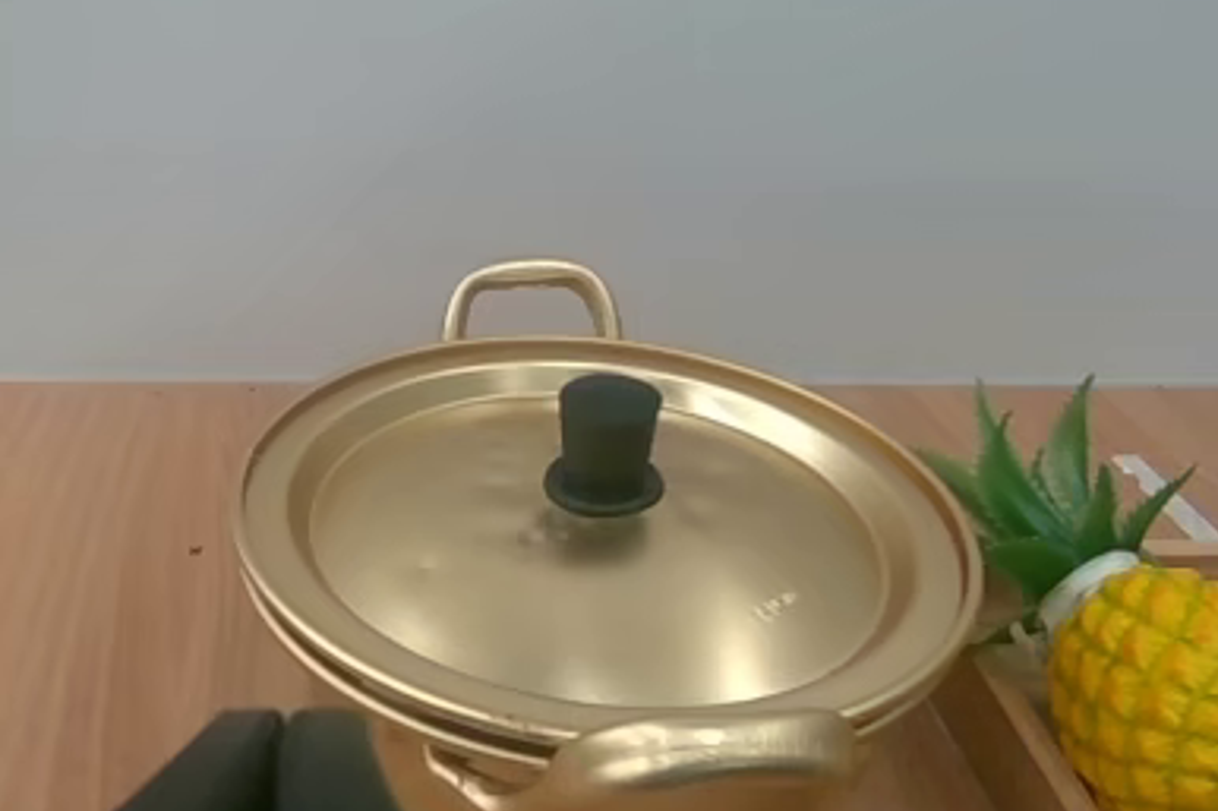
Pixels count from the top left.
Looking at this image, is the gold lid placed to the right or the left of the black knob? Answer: right
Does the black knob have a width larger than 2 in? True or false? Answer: false
